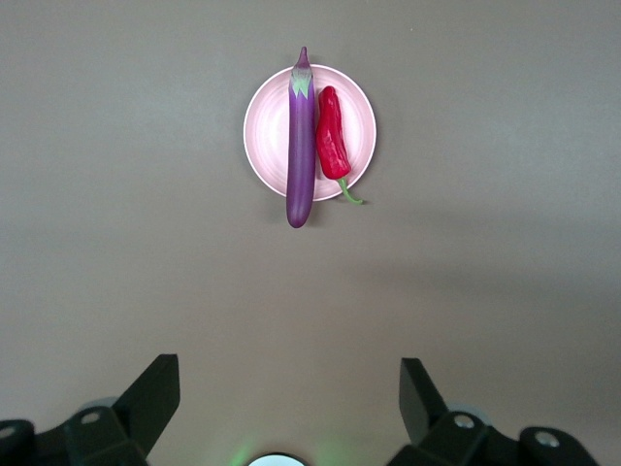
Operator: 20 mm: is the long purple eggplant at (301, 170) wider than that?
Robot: Yes.
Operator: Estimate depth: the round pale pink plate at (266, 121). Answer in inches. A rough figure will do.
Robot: 23 in.
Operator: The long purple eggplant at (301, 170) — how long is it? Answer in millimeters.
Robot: 254 mm.
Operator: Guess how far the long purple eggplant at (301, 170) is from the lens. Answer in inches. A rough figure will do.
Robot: 21 in.
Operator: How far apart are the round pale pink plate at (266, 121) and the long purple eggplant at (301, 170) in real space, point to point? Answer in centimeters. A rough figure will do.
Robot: 11 cm.
